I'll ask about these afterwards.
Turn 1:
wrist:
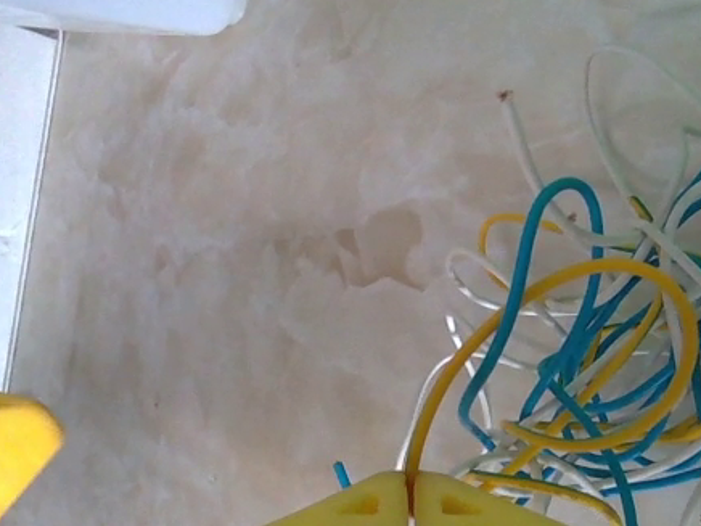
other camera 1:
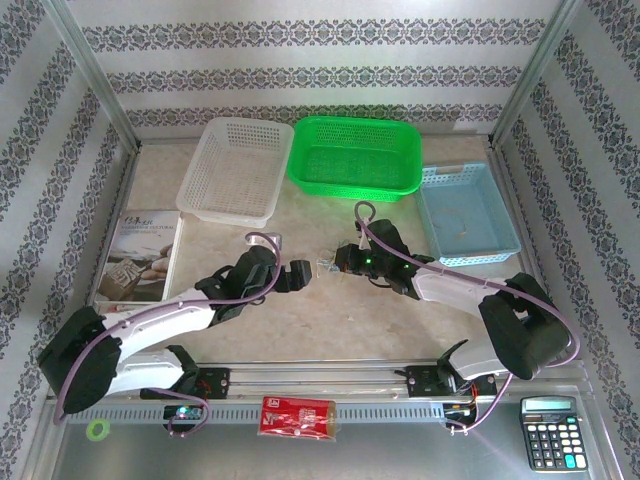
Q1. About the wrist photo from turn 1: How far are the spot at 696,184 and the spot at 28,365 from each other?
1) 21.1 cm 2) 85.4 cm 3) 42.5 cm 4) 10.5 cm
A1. 3

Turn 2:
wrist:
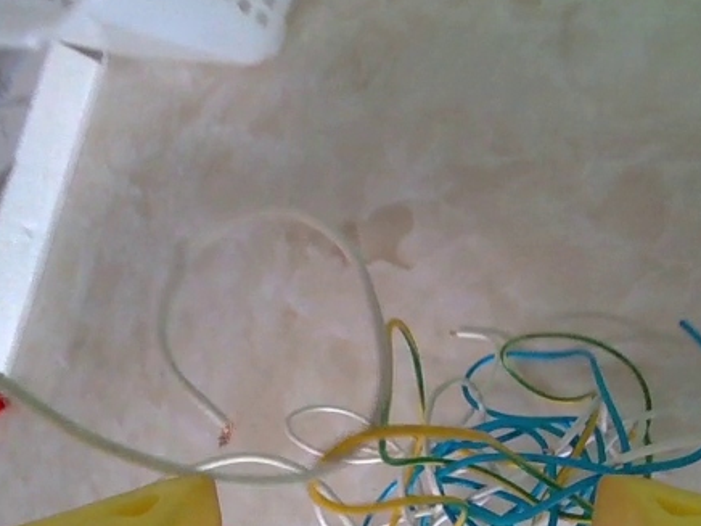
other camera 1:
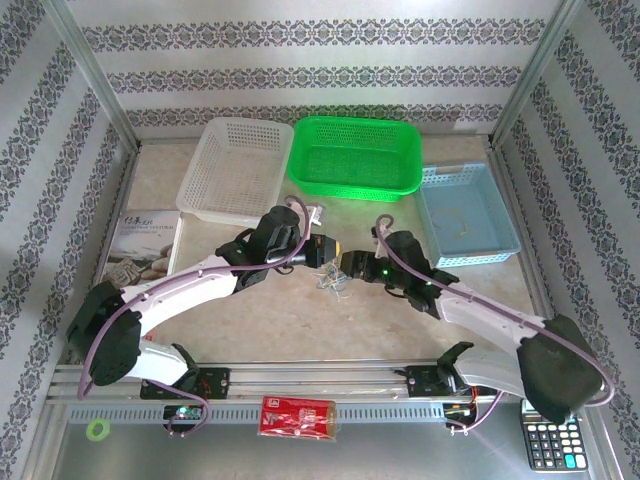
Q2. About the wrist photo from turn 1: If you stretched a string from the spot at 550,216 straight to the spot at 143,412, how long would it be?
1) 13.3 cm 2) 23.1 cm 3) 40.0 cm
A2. 2

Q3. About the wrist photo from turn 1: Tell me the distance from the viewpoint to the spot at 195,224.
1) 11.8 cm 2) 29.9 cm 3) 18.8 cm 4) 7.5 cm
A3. 2

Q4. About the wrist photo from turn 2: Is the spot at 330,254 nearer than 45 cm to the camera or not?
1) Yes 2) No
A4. 1

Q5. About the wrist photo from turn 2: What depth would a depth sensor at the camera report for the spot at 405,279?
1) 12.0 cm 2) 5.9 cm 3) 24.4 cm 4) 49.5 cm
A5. 3

